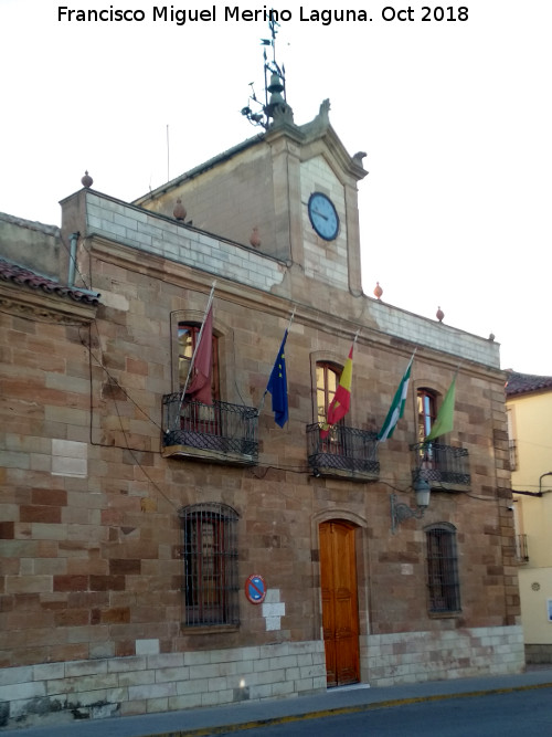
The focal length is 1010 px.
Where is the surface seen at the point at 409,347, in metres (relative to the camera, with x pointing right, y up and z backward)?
(2.81, 0.44, -21.22)

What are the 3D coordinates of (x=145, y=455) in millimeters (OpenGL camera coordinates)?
(-1958, -1305, -15047)

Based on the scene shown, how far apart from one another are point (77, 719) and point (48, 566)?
6.68 feet

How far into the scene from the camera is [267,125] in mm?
20969

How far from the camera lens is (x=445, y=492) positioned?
69.6ft

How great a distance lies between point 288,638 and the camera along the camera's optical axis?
16.8 meters

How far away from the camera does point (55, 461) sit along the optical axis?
1380cm

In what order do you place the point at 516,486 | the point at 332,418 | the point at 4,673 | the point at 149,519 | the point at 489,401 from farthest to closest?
the point at 516,486 → the point at 489,401 → the point at 332,418 → the point at 149,519 → the point at 4,673

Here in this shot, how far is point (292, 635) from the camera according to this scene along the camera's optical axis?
16.9 meters

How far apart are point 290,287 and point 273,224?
57.0 inches

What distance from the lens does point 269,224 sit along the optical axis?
1933cm

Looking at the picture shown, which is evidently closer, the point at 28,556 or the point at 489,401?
the point at 28,556

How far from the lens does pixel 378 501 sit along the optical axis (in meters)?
19.5

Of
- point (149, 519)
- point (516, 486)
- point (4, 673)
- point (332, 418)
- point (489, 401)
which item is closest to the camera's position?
point (4, 673)

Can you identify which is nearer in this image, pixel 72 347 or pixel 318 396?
pixel 72 347

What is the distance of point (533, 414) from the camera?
29.6 metres

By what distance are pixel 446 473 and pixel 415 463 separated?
3.33 feet

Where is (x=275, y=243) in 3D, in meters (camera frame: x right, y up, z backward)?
(-0.01, 2.37, -19.12)

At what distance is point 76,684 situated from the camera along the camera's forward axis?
1334 cm

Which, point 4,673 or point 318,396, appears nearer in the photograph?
point 4,673

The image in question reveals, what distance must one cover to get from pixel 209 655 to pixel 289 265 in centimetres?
725

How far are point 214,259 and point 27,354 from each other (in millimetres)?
4468

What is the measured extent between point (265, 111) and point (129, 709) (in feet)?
41.0
